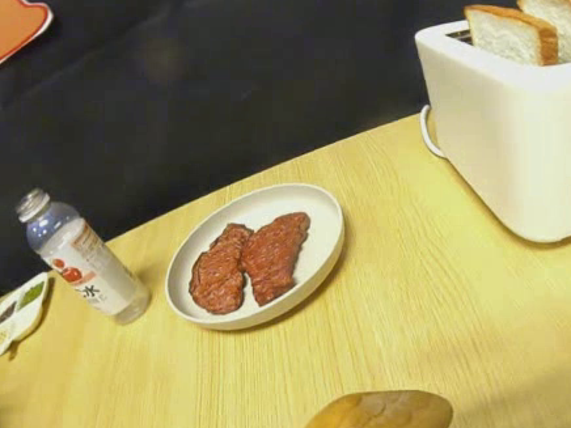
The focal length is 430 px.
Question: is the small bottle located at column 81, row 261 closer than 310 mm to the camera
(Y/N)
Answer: N

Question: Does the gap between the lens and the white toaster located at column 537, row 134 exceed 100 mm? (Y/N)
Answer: Y

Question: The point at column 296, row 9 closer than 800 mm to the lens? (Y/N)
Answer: Y

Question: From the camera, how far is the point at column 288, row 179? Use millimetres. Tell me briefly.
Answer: Approximately 550 mm.

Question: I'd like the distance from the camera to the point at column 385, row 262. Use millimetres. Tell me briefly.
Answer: Depth: 355 mm.

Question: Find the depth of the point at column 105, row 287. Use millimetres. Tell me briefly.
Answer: Around 420 mm.

